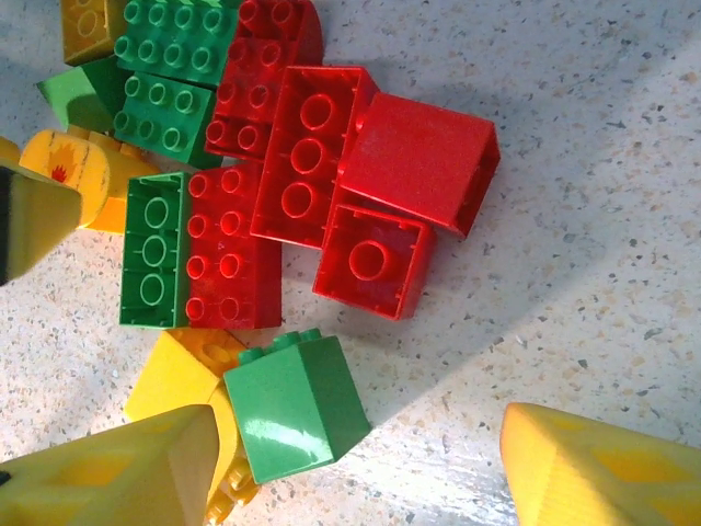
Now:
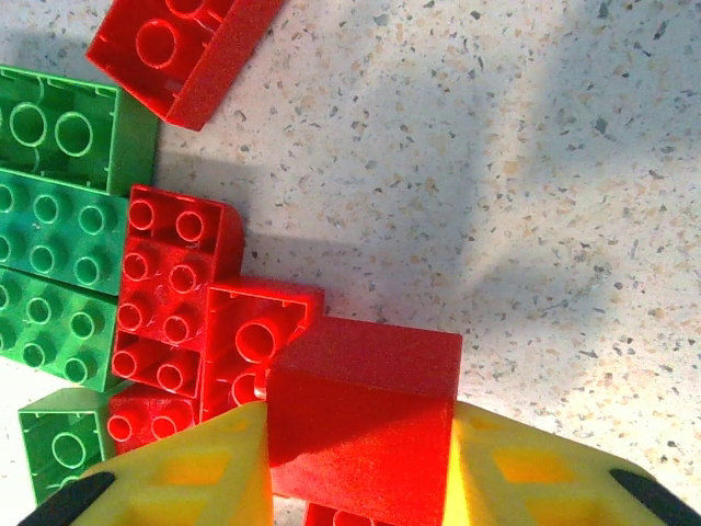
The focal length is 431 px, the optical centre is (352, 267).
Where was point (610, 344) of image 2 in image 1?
[639, 113]
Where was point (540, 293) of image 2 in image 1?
[567, 71]
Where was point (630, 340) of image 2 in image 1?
[660, 107]
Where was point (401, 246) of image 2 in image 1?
[441, 44]
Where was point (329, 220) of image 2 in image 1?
[383, 31]
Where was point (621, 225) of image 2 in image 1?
[648, 1]
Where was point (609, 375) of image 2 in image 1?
[638, 144]
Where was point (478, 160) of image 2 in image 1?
out of view
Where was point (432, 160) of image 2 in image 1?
out of view
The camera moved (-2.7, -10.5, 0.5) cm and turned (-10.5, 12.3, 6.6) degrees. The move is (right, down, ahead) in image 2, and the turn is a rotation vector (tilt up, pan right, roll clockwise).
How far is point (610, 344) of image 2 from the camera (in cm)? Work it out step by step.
Match in image 1: (639, 113)
Lens distortion: small
Without the rotation = (639, 113) rotated by (10.5, -12.3, -6.6) degrees = (516, 12)
Disparity in y = 12 − 344 = -332 px
Pixels from centre = 12 − 267 = -255 px
Depth = (focal length × move down − pixels from centre × move ahead) / disparity = (431 × (-10.5) − (-255) × 0.5) / (-332) = (-4525.5 − (-127.5)) / (-332) = -4398 / (-332) = 13.2 cm
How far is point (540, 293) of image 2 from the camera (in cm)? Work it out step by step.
Match in image 1: (567, 71)
Lens distortion: small
Without the rotation = (567, 71) rotated by (10.5, -12.3, -6.6) degrees = (449, -34)
Disparity in y = -34 − 293 = -327 px
Pixels from centre = -34 − 267 = -301 px
Depth = (focal length × move down − pixels from centre × move ahead) / disparity = (431 × (-10.5) − (-301) × 0.5) / (-327) = (-4525.5 − (-150.5)) / (-327) = -4375 / (-327) = 13.4 cm
